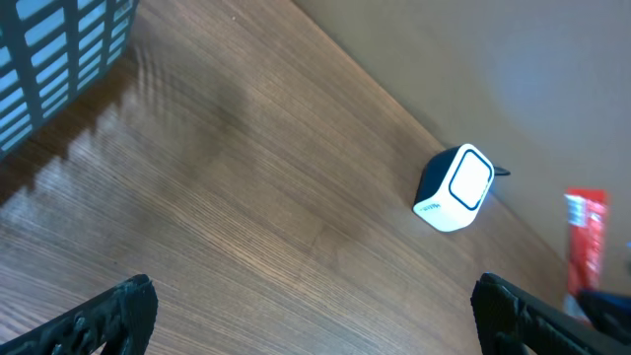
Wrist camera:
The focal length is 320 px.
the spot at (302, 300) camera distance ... 15.1 inches.
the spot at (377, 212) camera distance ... 19.0 inches.
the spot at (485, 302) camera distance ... 3.5 inches.
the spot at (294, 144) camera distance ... 17.2 inches.
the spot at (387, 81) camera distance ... 22.1 inches.
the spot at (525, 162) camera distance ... 22.6 inches.
